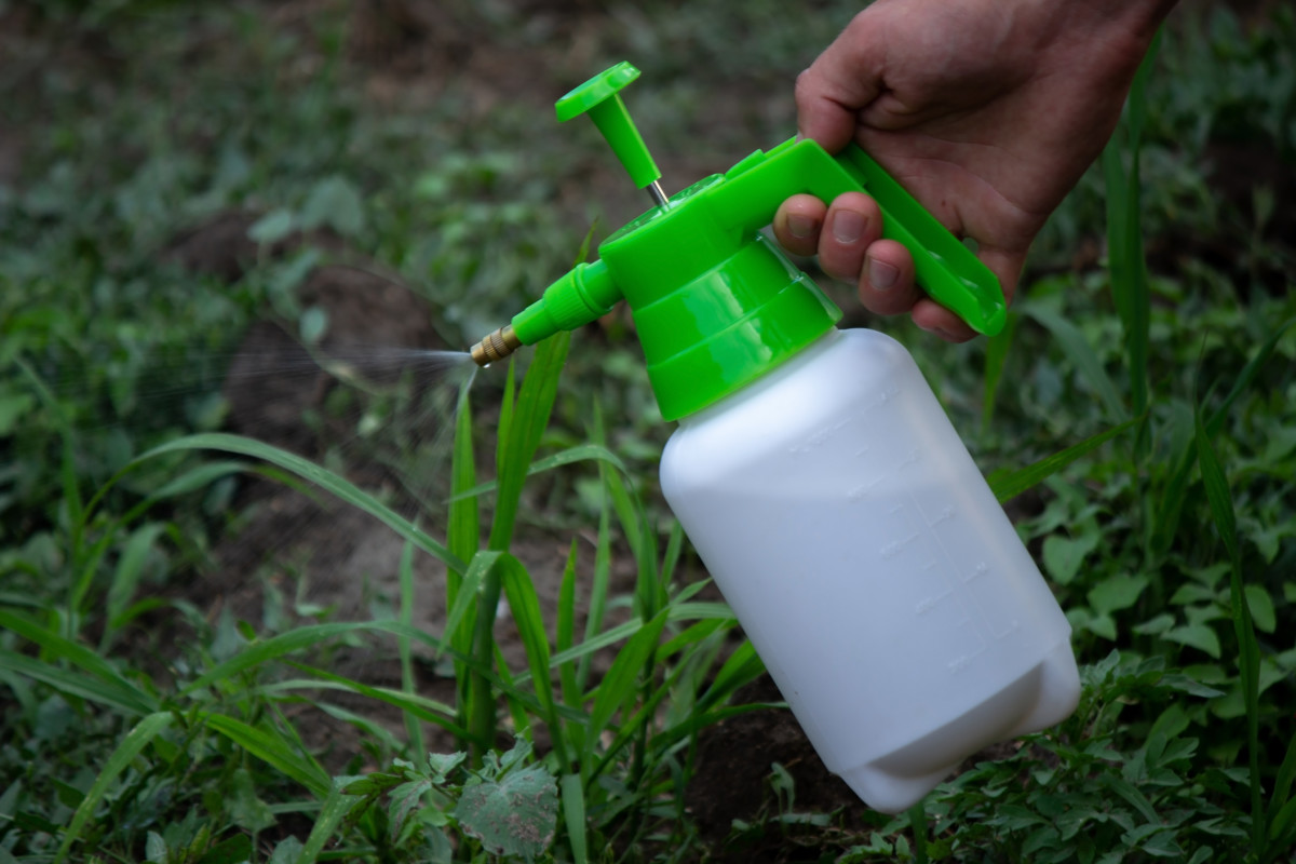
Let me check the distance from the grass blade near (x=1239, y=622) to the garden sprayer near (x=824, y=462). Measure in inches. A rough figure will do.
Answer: roughly 7 inches
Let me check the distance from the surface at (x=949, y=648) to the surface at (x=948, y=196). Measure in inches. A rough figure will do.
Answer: roughly 9 inches
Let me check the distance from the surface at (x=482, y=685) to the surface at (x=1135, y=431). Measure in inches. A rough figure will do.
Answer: roughly 14 inches
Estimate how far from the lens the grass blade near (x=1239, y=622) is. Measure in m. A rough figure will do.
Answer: Roughly 0.67 meters from the viewpoint.
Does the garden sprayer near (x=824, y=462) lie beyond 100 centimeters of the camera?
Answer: no
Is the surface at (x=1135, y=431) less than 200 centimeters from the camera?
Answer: yes
